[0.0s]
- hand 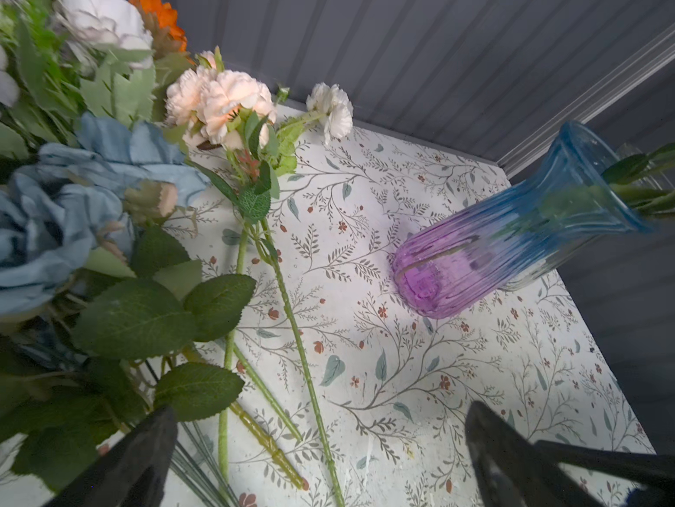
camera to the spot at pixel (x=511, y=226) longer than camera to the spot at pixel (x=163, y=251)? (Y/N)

Y

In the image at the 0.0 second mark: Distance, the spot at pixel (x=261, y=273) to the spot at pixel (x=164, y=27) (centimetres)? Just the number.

25.6

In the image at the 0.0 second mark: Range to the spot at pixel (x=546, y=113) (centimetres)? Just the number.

65.6

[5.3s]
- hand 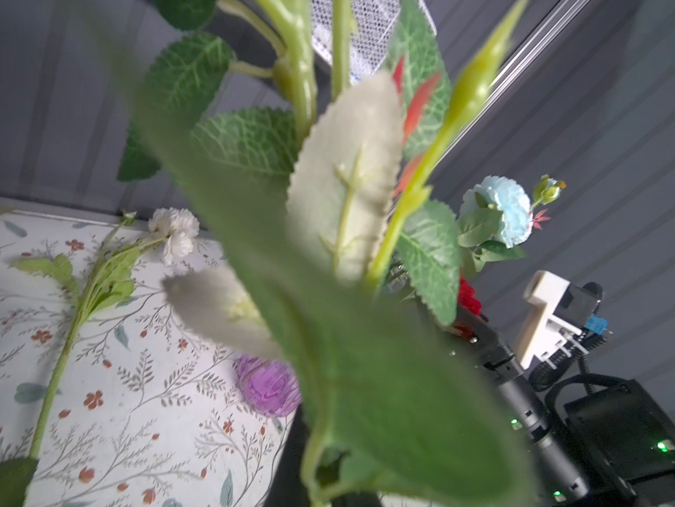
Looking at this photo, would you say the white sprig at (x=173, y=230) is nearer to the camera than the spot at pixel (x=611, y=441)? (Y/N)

N

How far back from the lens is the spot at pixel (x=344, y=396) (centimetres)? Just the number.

6.1

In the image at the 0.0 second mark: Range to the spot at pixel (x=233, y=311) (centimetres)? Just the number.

17.7

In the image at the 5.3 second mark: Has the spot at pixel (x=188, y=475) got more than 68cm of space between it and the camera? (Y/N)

N

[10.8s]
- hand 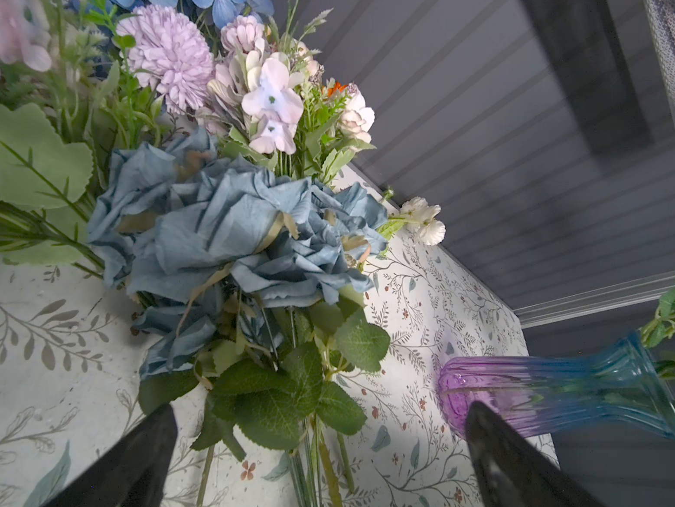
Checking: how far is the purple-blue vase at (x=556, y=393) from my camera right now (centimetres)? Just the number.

34.0

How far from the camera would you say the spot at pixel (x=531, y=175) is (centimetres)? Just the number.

52.5

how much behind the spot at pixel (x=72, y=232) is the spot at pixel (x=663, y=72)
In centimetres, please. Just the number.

19.9

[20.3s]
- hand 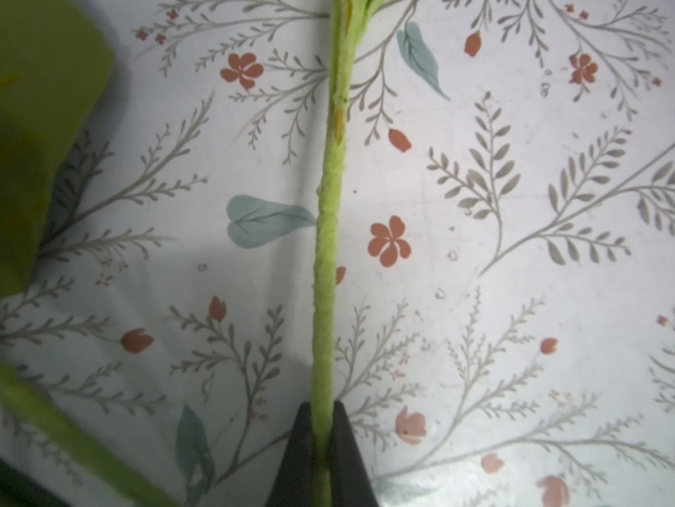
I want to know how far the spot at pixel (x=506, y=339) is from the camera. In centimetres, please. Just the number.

11.1

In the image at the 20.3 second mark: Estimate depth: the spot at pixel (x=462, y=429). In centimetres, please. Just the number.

10.6

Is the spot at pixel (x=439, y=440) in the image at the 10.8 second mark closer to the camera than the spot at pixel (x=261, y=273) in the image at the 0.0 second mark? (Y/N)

N

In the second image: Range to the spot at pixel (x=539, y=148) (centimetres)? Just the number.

64.8

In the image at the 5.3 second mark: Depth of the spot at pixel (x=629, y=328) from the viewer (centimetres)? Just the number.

54.6

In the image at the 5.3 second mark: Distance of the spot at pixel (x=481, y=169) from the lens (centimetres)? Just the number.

71.4

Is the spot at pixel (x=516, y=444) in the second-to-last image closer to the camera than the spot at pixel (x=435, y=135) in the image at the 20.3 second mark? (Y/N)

Y

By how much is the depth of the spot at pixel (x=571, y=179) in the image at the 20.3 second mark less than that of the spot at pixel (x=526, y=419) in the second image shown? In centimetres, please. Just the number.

14.1

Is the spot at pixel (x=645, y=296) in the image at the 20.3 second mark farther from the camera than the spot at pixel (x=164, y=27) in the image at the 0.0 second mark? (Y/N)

N

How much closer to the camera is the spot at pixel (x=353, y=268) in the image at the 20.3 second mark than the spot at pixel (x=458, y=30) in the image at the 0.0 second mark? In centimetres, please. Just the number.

34.3

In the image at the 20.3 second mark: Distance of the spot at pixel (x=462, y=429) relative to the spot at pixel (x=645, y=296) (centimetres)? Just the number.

8.7

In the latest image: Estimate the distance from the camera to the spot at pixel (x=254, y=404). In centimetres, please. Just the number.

9.7

